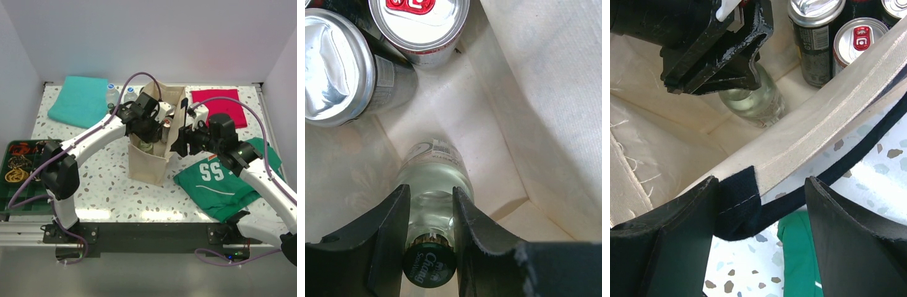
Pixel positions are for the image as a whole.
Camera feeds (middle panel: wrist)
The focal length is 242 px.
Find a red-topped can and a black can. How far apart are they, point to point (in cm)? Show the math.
Red-topped can: pixel (419, 24), depth ≈ 12.6 cm
Black can: pixel (323, 65), depth ≈ 11.3 cm
Difference across the image ≈ 5.1 cm
Depth difference = 12.6 - 11.3 = 1.3 cm
Distance = √(difference across the image² + depth difference²) = √(5.1² + 1.3²) = 5.3 cm
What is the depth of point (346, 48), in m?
0.11
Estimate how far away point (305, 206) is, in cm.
13.9
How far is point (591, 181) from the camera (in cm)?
10.6
